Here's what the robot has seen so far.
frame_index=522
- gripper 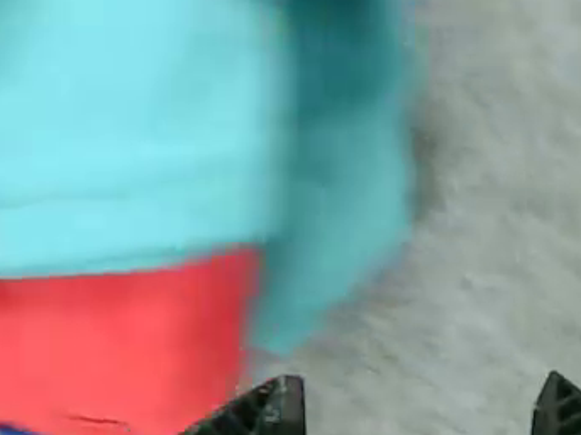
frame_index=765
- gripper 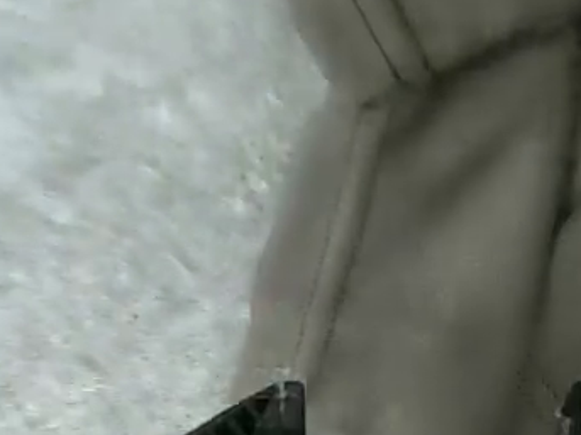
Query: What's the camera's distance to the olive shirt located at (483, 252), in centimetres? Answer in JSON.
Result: {"result_cm": 17.1}
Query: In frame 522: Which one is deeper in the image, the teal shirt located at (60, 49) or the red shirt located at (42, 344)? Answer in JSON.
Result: {"result": "red shirt"}
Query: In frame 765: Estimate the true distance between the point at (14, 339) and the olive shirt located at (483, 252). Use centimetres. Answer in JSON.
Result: {"result_cm": 12.1}
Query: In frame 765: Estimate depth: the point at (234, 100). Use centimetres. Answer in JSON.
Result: {"result_cm": 18.7}
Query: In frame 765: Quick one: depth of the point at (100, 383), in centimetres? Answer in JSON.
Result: {"result_cm": 20.3}
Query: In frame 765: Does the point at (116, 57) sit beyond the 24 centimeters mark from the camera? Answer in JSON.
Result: {"result": false}
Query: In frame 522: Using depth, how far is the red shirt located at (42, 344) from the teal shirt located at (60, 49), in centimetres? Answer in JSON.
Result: {"result_cm": 6.2}
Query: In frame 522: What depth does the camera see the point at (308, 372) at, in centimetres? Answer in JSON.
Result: {"result_cm": 24.7}
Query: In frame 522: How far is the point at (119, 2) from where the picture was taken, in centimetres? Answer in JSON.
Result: {"result_cm": 13.0}
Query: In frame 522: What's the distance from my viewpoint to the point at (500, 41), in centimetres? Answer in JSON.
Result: {"result_cm": 23.2}
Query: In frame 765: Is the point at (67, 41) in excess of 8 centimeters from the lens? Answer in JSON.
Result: {"result": true}
